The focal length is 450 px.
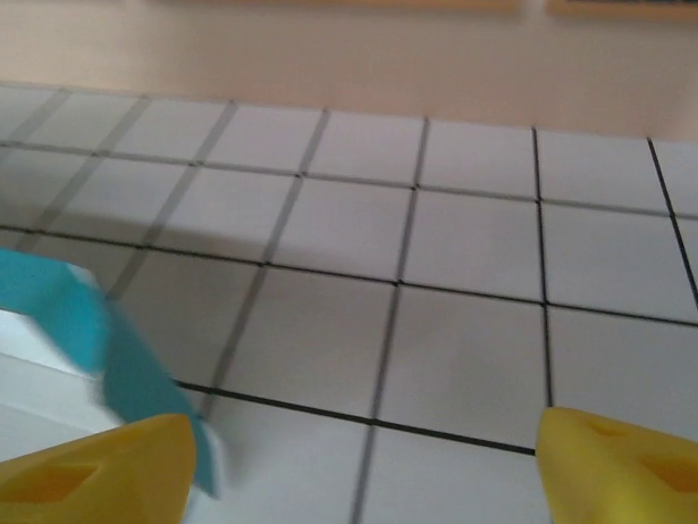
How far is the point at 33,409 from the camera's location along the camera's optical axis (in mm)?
271

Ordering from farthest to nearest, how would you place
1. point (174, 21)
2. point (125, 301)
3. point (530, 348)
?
point (174, 21)
point (125, 301)
point (530, 348)

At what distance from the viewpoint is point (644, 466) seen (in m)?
0.07

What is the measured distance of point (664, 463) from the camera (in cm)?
6.8

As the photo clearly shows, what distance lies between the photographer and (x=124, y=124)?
45.3 centimetres

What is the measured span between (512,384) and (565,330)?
0.183ft

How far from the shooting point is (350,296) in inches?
12.28

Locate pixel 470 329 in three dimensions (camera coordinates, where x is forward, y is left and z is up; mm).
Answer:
(292, -79, -44)

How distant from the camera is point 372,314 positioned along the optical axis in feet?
0.99

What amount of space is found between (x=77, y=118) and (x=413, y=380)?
0.43 metres

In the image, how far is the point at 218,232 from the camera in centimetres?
35.6

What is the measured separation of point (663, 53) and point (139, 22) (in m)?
0.45

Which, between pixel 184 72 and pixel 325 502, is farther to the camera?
pixel 184 72

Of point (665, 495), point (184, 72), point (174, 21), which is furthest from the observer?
point (184, 72)

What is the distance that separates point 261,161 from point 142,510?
361mm

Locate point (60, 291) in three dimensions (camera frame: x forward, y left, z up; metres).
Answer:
(0.160, 0.103, -0.011)

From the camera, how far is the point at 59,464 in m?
0.07

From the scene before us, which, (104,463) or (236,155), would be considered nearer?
(104,463)

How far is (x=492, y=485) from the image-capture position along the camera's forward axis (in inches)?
9.18

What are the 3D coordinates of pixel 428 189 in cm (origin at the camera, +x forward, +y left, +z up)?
(37.5, -6.6, 6.1)

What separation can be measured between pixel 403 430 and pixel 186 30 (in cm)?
39.5

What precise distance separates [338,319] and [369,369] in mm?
41

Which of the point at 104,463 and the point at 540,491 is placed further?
the point at 540,491
